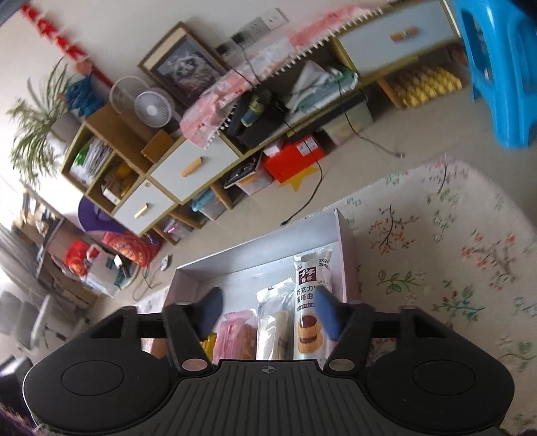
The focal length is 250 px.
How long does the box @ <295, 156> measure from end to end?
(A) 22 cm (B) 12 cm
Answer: A
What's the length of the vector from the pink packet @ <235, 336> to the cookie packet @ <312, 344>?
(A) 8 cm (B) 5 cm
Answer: A
